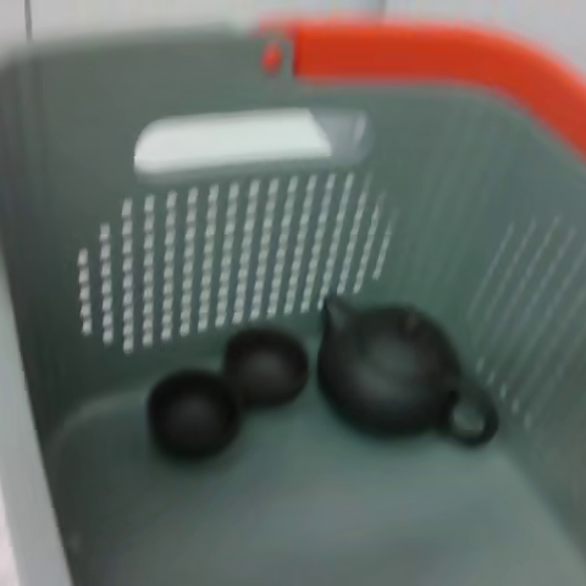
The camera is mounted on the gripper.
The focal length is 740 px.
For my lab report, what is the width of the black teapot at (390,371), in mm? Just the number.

81

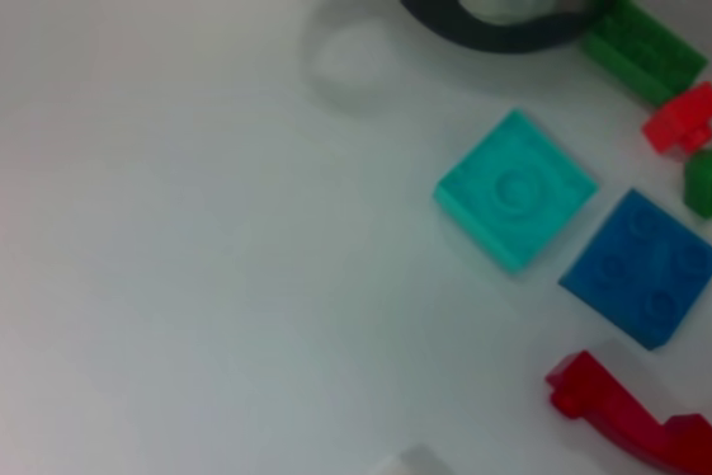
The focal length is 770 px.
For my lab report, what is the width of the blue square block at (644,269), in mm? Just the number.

31

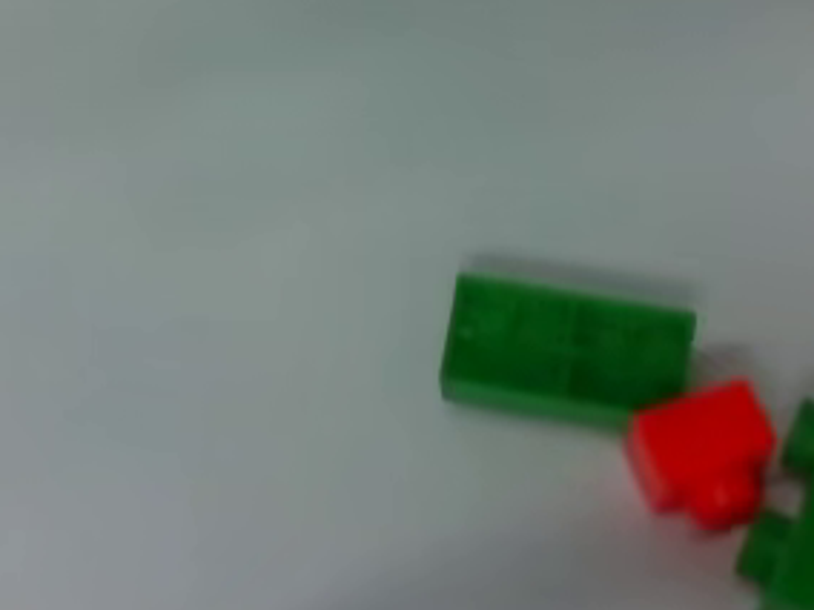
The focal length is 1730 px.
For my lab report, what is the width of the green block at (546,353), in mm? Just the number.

17

